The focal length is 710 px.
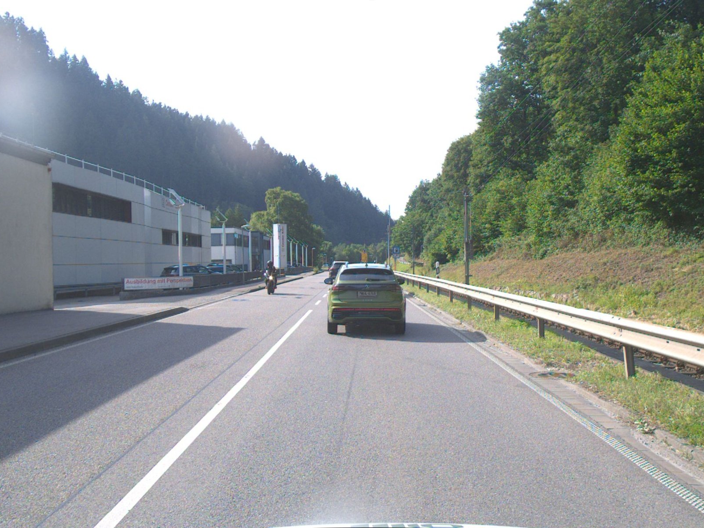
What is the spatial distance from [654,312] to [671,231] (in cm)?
961

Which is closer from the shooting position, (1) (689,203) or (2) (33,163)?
(2) (33,163)

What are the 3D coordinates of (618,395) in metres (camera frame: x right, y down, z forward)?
(2.95, 1.39, 7.81)

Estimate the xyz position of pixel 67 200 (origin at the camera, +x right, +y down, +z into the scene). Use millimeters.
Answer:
(-15771, -3345, 39758)

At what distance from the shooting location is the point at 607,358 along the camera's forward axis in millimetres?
10294

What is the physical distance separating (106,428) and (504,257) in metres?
64.4

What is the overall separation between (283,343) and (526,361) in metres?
4.79

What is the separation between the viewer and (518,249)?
208 feet

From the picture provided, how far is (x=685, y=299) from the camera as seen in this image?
23.9 metres

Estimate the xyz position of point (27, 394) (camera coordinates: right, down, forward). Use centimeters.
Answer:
(-381, 146, 845)

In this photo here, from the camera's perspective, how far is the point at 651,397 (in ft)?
23.8

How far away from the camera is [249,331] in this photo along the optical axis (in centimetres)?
1617

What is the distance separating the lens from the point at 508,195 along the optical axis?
223 ft

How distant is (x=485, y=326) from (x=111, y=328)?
8.31m

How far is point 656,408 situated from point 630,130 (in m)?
28.1

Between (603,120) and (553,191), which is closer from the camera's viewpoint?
(553,191)

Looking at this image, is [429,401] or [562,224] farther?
[562,224]

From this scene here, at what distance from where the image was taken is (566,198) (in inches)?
1962

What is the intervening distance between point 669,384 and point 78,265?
124 ft

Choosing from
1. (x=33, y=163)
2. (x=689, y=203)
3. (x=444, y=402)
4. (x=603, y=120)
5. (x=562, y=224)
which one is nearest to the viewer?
(x=444, y=402)

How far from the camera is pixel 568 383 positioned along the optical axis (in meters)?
9.17

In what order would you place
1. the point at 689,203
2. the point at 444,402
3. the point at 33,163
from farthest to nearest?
the point at 689,203 > the point at 33,163 > the point at 444,402

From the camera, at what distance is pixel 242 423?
6878 millimetres
